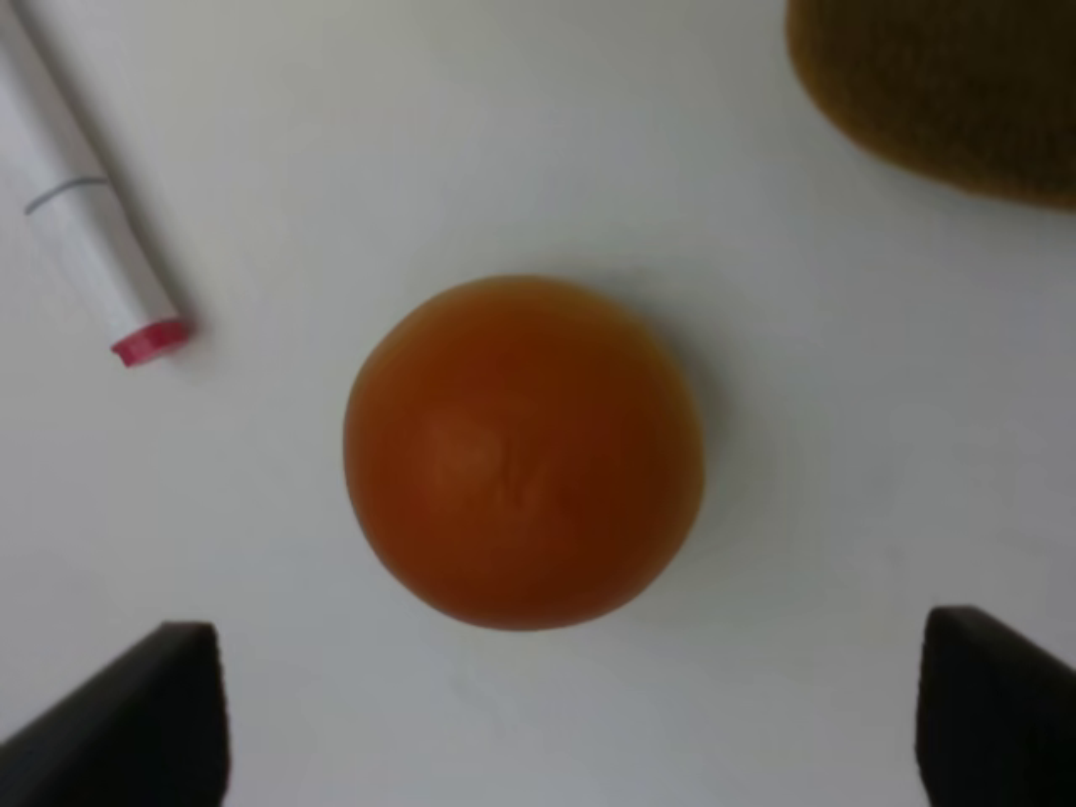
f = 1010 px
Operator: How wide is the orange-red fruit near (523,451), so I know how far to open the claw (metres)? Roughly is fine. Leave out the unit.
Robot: 0.06
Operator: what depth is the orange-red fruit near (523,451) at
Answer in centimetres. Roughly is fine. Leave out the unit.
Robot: 16
